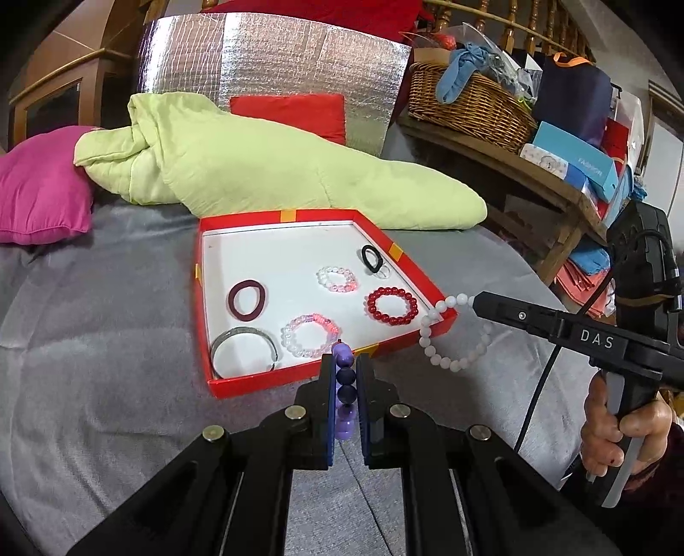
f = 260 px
Could you estimate how far the spot at pixel 357,82 is from the camera (meters)?
From where the picture was taken, the spot at pixel 357,82 is about 0.752 m away.
Identify whichever of the spot at pixel 148,332 and the spot at pixel 339,67 lies farther from the camera.
Between the spot at pixel 148,332 and the spot at pixel 339,67, the more distant from the lens is the spot at pixel 339,67.
Which sits closer to the camera, the spot at pixel 205,205 or the red tray at 299,377, in this frame?
The spot at pixel 205,205 and the red tray at 299,377 differ in depth, and the closer of them is the red tray at 299,377.
